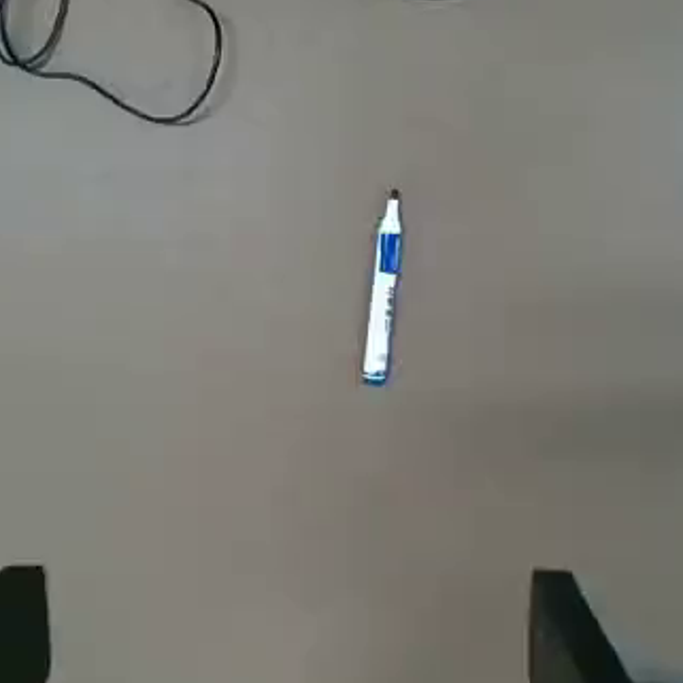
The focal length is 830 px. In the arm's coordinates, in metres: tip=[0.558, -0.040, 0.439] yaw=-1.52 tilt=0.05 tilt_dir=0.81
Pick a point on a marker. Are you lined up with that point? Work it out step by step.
Marker: pixel (388, 232)
Spot straight below the gripper: (356, 328)
Offset right in the picture ≈ 0.022 m
Offset up in the picture ≈ 0.068 m
Picture right, in the arm's axes = (cos(yaw), sin(yaw)) = (cos(-1.52), sin(-1.52)) = (0.051, -0.999)
Picture up, in the arm's axes = (-sin(yaw), cos(yaw)) = (0.999, 0.051)
Move = offset right × picture right + offset up × picture up = 0.022 × (0.051, -0.999) + 0.068 × (0.999, 0.051) = (0.069, -0.019) m
Goal = tip + move = (0.558, -0.040) + (0.069, -0.019) = (0.627, -0.059) m
Distance to move = √(0.069² + (-0.019)²) = 0.072 m
Lined up (within 0.02 m)? 0.072 ≥ 0.02, so no
